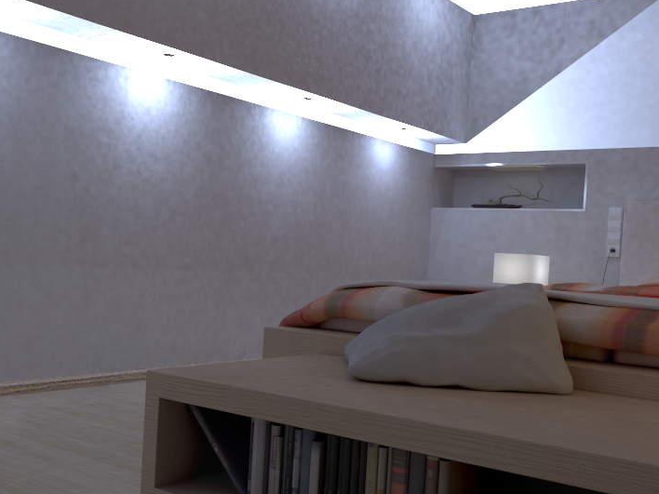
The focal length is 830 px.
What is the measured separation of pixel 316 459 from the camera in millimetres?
1578

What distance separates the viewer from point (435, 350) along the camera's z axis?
179 cm

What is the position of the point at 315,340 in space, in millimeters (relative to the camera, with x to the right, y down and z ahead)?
(-41, 262, 2309)

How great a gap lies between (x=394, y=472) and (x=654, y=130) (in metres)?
3.84

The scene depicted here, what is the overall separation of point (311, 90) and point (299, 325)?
1.88 m

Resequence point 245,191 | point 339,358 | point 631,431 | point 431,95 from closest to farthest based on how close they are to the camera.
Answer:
point 631,431 → point 339,358 → point 245,191 → point 431,95

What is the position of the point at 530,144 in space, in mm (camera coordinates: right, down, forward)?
(1242, -632, 5175)

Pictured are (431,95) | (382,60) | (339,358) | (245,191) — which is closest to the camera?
(339,358)

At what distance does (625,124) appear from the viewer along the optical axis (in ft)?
15.9

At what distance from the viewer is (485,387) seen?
1.76 metres

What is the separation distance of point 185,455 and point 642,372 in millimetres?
1028

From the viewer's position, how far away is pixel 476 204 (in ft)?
17.9

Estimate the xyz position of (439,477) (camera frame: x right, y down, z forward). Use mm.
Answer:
(194, 405, 1440)

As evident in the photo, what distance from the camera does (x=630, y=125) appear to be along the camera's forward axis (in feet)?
15.8

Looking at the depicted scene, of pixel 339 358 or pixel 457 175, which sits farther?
pixel 457 175

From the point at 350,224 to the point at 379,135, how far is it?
1.99ft

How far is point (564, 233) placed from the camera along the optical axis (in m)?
5.02

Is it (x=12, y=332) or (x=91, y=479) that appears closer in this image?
(x=91, y=479)

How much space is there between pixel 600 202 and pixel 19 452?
3734mm

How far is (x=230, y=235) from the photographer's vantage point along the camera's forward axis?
13.0 feet

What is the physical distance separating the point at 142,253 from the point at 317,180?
130 cm

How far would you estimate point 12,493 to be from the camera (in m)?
1.82

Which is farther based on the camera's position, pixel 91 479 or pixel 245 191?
pixel 245 191
